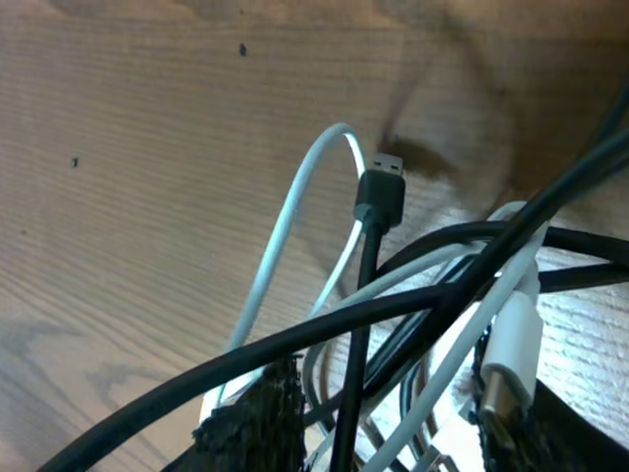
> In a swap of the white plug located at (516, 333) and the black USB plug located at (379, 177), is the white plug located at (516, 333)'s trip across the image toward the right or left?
left
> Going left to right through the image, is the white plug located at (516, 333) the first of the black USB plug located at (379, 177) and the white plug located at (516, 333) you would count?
no
